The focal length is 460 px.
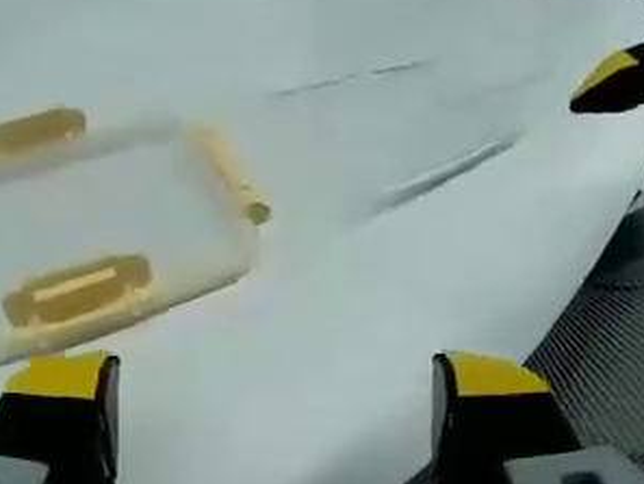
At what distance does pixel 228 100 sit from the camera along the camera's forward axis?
0.279 m

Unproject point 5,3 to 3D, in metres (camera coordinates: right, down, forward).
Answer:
(-0.285, -0.198, 0.297)

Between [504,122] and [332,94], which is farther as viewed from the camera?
[504,122]

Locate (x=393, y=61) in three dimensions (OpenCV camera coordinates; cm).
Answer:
(6.1, -14.8, 36.0)

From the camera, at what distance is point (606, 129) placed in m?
0.389

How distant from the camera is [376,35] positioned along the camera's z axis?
15.18 inches

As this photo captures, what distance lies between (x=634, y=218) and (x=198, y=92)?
35.0cm

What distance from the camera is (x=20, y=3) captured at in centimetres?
30.3

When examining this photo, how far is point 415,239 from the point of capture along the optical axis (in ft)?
0.799

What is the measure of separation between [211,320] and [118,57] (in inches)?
8.25

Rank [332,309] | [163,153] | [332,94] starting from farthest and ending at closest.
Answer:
[332,94] > [163,153] > [332,309]

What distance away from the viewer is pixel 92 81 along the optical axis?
26.0 cm

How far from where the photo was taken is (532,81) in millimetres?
410

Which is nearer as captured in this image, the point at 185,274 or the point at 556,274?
the point at 185,274

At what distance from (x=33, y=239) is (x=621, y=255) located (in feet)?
1.218

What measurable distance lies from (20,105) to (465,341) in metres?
0.285

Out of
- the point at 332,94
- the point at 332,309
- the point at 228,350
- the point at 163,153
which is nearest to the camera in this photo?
the point at 228,350

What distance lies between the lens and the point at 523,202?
285 millimetres

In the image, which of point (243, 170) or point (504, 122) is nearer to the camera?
point (243, 170)

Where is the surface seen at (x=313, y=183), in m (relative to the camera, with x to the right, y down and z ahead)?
(-0.005, -0.032, 0.252)

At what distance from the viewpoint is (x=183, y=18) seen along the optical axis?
13.13 inches

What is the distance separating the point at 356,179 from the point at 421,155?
0.184ft

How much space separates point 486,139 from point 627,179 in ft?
0.508
